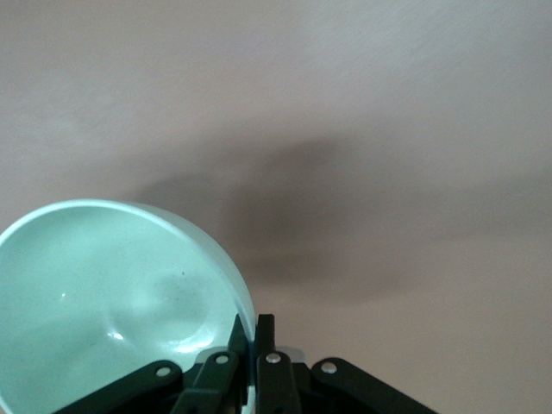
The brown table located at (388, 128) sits 0.228 meters from the camera.
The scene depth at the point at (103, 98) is 0.247 meters.
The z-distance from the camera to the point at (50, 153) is 0.269 meters.
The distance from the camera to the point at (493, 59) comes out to 0.206 meters.
